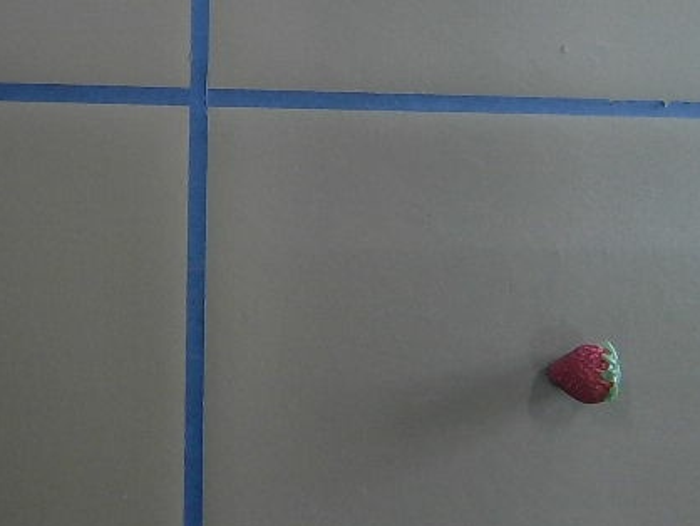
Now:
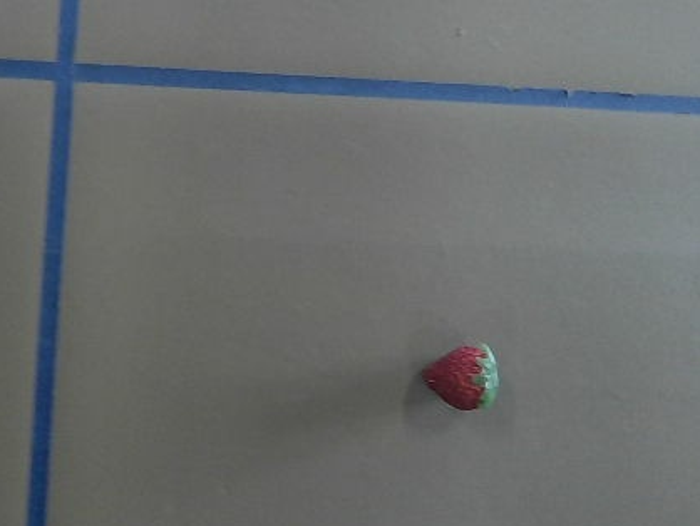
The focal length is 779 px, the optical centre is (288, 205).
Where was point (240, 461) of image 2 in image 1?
[379, 462]
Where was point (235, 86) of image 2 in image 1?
[358, 106]
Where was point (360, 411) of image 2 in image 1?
[489, 409]
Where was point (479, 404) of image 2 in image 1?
[606, 398]
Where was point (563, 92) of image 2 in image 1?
[660, 104]
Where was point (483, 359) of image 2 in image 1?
[608, 355]
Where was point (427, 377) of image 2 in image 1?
[553, 375]
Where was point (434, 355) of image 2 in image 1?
[556, 354]
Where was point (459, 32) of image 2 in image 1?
[563, 49]
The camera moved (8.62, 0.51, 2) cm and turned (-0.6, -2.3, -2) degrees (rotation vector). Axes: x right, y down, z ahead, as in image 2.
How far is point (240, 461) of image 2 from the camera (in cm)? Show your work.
Match in image 1: (379, 462)
Lens distortion: small
Corrected for the turn = (379, 462) rotated by (0.6, 2.3, 2) degrees = (402, 458)
Disparity in x = 402 − 240 = 162 px
Pixels from centre = 402 − 288 = 114 px
Depth = (focal length × move right − pixels from centre × move ahead) ÷ disparity = (779 × 8.62 − 114 × 2) ÷ 162 = (6714.98 − 228) ÷ 162 = 6486.98 ÷ 162 = 40.0 cm
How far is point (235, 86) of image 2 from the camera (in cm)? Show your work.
Match in image 1: (358, 106)
Lens distortion: small
Corrected for the turn = (358, 106) rotated by (0.6, 2.3, 2) degrees = (393, 100)
Disparity in x = 393 − 235 = 158 px
Pixels from centre = 393 − 288 = 105 px
Depth = (focal length × move right − pixels from centre × move ahead) ÷ disparity = (779 × 8.62 − 105 × 2) ÷ 158 = (6714.98 − 210) ÷ 158 = 6504.98 ÷ 158 = 41.2 cm
